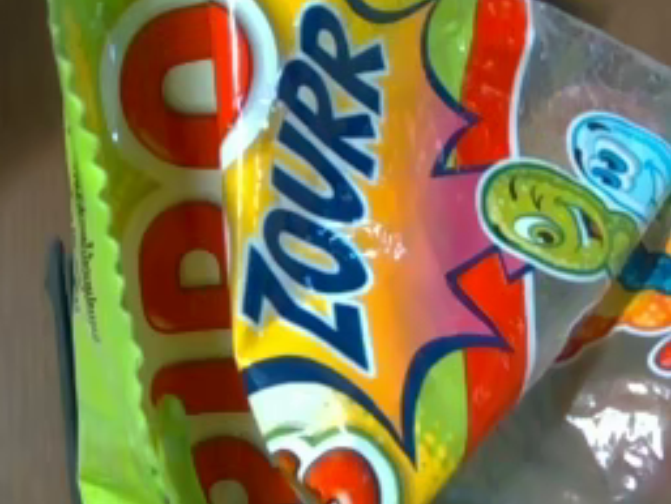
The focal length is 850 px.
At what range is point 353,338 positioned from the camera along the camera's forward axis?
0.095 meters

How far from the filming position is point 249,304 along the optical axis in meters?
0.094

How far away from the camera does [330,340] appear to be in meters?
0.094

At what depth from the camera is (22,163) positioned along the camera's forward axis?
262 millimetres

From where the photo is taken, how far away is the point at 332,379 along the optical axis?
93mm

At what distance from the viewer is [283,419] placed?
9.1 cm

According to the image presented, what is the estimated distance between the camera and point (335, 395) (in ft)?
0.303

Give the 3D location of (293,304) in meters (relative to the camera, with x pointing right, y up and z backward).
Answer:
(-0.005, -0.006, -0.095)

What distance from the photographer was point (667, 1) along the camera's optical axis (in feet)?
1.220

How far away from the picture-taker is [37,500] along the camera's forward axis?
22.4 cm
